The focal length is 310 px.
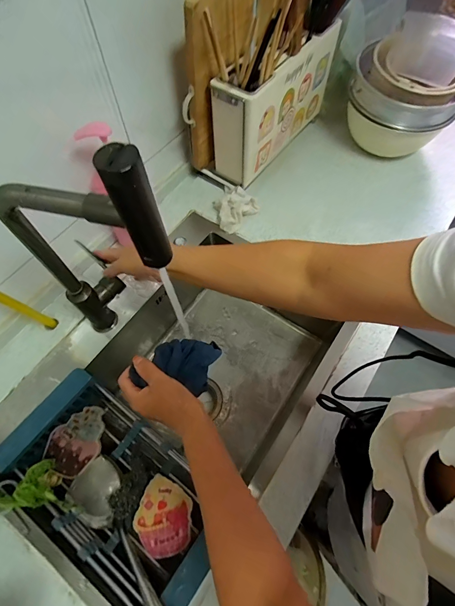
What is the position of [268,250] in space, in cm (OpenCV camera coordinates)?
(4.8, -6.1, 36.1)

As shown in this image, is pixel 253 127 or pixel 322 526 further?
pixel 322 526

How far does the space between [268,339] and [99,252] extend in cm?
46.9

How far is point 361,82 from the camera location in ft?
2.258

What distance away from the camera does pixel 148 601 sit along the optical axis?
1.408 ft

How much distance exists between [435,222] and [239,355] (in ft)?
1.829

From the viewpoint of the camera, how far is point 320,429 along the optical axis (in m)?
0.525

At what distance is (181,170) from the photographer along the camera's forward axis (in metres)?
0.780

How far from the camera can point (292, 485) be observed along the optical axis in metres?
0.498

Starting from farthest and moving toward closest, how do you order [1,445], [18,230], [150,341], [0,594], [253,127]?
[150,341], [253,127], [1,445], [0,594], [18,230]

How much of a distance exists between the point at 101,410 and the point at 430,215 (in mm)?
839

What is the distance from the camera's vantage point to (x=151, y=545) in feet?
1.650

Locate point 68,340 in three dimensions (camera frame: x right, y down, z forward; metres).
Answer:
(-0.307, 0.073, 0.604)

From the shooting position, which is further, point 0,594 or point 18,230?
point 0,594

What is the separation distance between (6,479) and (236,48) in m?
0.835

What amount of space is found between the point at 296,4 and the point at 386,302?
56.6cm

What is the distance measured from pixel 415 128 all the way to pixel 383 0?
0.418 metres

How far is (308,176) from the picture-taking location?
87.3 cm

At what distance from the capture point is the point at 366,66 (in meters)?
0.719

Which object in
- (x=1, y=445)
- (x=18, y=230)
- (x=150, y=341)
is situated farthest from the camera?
(x=150, y=341)

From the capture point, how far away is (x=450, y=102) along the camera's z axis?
2.178 feet

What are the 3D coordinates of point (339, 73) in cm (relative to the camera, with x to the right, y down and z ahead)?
(28.7, -59.2, 80.5)

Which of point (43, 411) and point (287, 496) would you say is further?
point (43, 411)
